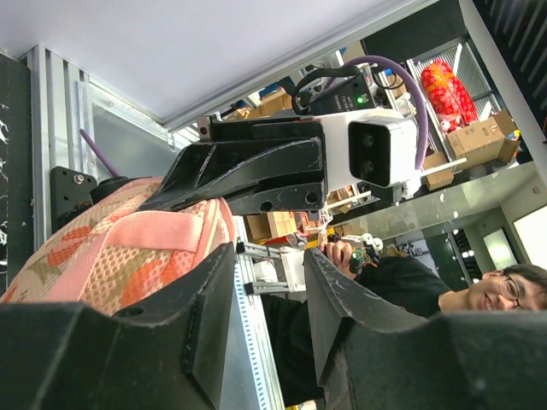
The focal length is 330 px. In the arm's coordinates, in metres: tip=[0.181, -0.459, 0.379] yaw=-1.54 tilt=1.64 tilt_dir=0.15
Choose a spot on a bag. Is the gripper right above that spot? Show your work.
Bag: at (102, 256)
Where the gripper would land: left of the image
Error right in the image ≈ -0.029 m (measured parallel to the ground, though from here the point appears right of the landing spot)
Error up in the image ≈ 0.006 m
Image right, in the arm's axes = (cos(yaw), sin(yaw)) = (cos(-1.54), sin(-1.54)) = (0.031, -1.000)
Image up, in the arm's axes = (-sin(yaw), cos(yaw)) = (1.000, 0.031)
Move = error right × image right + error up × image up = -0.029 × (0.031, -1.000) + 0.006 × (1.000, 0.031) = (0.005, 0.029) m
Target = tip + move = (0.181, -0.459) + (0.005, 0.029) = (0.186, -0.430) m
Distance to move = √(0.005² + 0.029²) = 0.029 m
Lined up (within 0.02 m)? 0.029 ≥ 0.02, so no
